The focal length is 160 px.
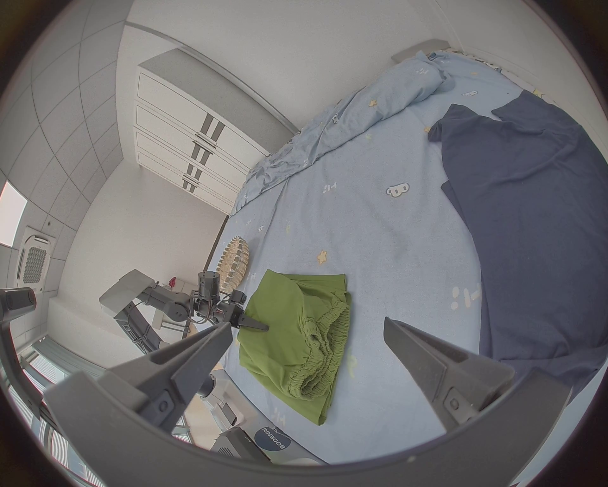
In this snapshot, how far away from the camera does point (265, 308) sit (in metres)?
0.371

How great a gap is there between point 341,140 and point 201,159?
1.655 metres

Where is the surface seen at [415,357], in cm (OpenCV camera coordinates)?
(4.9, 5.0, 5.4)

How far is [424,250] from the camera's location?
9.24 inches

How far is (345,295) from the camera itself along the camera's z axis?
301mm

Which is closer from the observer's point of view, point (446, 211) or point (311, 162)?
point (446, 211)

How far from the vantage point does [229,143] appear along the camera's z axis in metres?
1.283

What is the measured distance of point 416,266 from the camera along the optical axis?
235 millimetres

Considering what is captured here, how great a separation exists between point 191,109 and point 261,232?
1.323 m

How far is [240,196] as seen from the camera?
1.285 m

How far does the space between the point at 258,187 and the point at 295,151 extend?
1.200ft

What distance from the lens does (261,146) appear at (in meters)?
1.282

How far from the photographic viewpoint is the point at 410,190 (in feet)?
0.967

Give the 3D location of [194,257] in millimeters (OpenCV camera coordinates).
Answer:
(-1985, 243, 2678)

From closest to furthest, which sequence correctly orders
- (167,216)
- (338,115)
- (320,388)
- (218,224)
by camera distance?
(320,388)
(338,115)
(167,216)
(218,224)

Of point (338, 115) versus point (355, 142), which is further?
point (338, 115)

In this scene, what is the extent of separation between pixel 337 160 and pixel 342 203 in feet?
0.724

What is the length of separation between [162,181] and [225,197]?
1.194 metres

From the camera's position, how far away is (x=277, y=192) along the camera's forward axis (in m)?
0.819

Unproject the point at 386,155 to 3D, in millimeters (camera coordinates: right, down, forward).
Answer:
(227, -240, 382)

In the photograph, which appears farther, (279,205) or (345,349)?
(279,205)

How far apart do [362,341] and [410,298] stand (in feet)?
0.350

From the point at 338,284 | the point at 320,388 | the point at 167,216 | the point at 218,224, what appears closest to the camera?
the point at 320,388
